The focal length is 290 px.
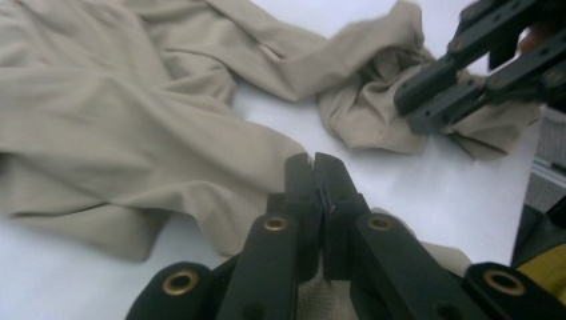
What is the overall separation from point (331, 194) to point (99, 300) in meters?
0.134

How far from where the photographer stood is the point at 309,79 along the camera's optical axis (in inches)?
8.56

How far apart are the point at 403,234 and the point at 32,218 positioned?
0.168 metres

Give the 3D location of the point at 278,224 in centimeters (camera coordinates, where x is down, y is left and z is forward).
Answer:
(1.6, 0.1, 7.2)

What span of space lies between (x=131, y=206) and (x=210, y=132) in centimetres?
5.3

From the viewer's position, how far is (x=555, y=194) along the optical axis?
2.839ft

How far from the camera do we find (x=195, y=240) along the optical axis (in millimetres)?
162

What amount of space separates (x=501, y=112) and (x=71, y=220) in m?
0.263

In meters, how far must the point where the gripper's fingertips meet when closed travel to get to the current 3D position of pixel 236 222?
0.042

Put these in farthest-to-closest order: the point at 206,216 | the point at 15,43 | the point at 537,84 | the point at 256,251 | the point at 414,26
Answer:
the point at 15,43, the point at 414,26, the point at 537,84, the point at 206,216, the point at 256,251

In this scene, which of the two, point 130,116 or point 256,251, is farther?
point 130,116

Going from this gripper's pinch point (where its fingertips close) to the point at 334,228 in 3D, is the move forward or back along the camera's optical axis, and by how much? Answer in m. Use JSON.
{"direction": "back", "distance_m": 0.035}

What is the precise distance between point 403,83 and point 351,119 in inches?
1.64

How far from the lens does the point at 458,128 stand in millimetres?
203

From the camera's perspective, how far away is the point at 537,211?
31.6cm

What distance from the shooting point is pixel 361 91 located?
0.218 metres

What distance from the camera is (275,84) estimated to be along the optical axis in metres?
0.225

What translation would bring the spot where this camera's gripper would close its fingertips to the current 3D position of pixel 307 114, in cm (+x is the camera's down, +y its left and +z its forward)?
(-4.3, -1.0, 11.7)

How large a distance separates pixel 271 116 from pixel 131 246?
0.129 metres

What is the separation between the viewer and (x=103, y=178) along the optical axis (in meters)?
0.140

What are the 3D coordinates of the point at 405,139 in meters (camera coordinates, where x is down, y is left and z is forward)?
(-0.013, -0.082, 0.192)

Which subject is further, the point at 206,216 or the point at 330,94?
the point at 330,94

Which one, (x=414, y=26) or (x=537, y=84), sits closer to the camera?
(x=537, y=84)

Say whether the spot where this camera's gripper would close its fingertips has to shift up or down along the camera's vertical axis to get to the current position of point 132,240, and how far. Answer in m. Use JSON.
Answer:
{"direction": "down", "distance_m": 0.034}

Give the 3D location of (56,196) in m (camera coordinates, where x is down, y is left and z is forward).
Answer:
(0.018, 0.110, 0.140)

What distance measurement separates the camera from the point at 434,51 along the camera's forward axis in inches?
11.82

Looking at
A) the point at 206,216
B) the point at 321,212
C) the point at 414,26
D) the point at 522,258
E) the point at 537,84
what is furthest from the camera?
the point at 522,258
